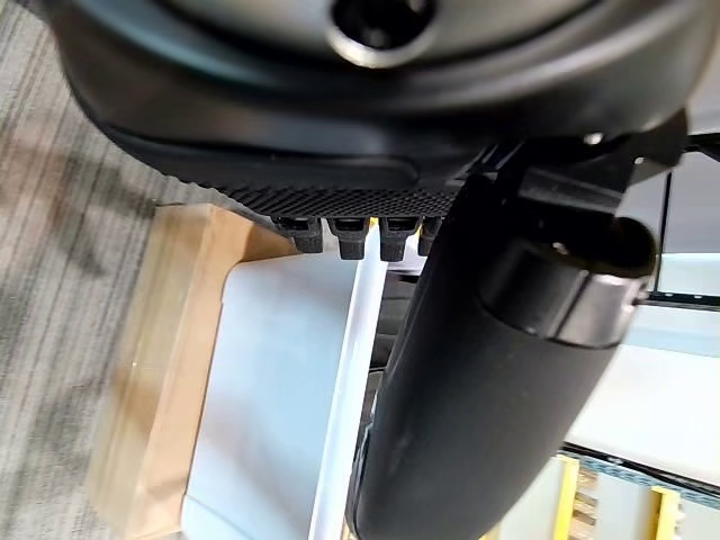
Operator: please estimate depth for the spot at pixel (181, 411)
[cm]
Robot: Approx. 54.1 centimeters
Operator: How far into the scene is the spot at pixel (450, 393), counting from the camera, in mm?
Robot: Approx. 81 millimeters
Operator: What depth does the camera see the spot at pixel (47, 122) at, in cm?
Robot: Approx. 48.6 centimeters
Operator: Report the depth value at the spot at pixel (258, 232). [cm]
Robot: Approx. 62.8 centimeters
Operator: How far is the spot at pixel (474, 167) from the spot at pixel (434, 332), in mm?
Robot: Approx. 36 millimeters
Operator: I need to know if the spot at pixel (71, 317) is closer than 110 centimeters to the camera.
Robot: Yes
